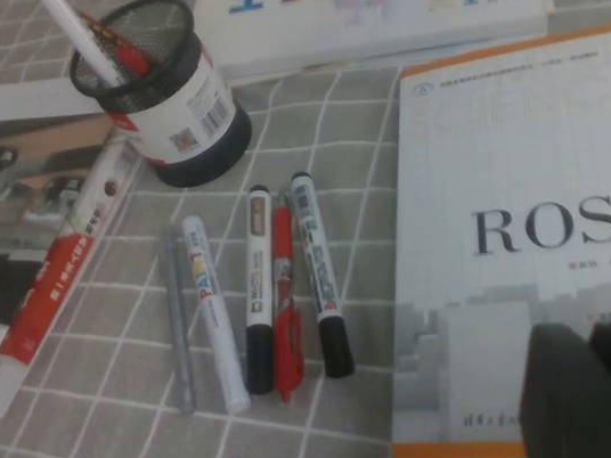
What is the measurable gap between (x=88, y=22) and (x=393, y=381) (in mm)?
312

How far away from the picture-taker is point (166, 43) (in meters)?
0.46

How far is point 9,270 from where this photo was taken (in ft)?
1.61

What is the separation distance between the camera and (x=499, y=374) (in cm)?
31.8

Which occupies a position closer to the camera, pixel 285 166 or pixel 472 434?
pixel 472 434

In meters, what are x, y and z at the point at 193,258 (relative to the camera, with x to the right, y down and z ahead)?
(-0.072, 0.019, 0.444)

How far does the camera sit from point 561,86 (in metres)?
0.40

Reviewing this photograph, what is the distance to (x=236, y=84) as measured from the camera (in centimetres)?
54.7

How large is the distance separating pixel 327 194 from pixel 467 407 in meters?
0.18

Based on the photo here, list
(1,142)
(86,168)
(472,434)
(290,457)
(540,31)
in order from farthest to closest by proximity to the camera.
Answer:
(1,142)
(86,168)
(540,31)
(290,457)
(472,434)

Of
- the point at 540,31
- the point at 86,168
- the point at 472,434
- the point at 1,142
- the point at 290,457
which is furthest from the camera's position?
the point at 1,142

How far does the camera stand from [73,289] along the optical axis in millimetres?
484

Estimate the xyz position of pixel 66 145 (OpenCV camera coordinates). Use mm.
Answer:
(-188, -66, 551)

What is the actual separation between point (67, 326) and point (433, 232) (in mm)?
255

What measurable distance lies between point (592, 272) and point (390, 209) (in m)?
0.13

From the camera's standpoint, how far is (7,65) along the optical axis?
700mm

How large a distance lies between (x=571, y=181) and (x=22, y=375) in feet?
1.17

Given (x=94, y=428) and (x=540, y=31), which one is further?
(x=540, y=31)

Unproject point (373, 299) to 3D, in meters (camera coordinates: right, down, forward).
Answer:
(0.039, 0.040, 0.390)

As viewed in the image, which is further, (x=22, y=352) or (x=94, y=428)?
(x=22, y=352)

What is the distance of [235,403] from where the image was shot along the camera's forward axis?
14.78 inches

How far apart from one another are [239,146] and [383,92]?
10.8cm

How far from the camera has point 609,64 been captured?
40.0 centimetres
